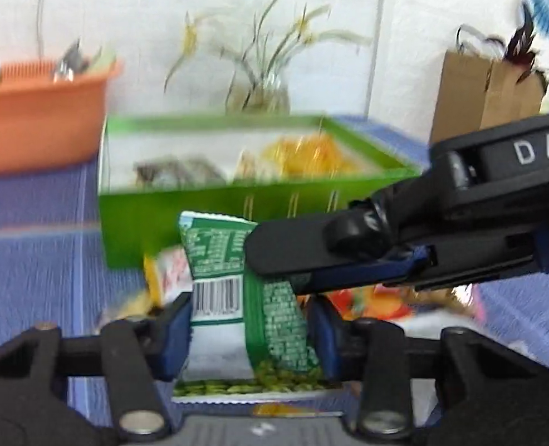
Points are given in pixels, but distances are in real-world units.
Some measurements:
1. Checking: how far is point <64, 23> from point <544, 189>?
72 cm.
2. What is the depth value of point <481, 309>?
28 cm.
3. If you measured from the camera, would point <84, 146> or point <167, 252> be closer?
Point <167, 252>.
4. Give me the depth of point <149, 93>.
69 cm.
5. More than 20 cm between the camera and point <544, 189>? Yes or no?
No.
